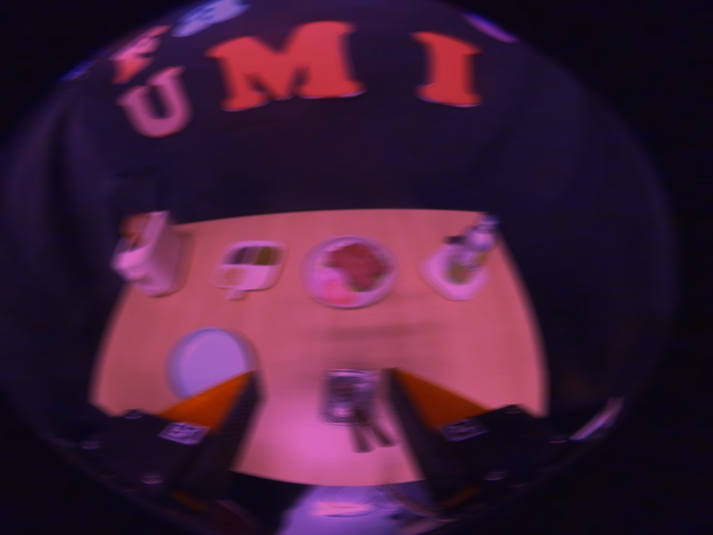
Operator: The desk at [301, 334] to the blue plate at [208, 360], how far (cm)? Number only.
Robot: 20.7
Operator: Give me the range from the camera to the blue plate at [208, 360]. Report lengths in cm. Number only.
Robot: 38.9
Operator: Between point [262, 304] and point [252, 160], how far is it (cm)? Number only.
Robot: 44.0
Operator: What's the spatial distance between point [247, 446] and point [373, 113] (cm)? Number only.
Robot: 83.0
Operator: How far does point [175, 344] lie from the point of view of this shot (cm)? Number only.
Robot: 41.2
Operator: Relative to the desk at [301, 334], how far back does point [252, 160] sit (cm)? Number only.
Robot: 11.7
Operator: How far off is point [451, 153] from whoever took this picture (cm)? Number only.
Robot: 55.3
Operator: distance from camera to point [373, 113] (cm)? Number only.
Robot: 46.4
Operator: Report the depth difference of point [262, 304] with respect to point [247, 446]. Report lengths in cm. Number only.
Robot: 21.3
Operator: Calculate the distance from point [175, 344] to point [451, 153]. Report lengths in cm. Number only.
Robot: 87.5
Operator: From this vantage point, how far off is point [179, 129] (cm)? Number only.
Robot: 42.5
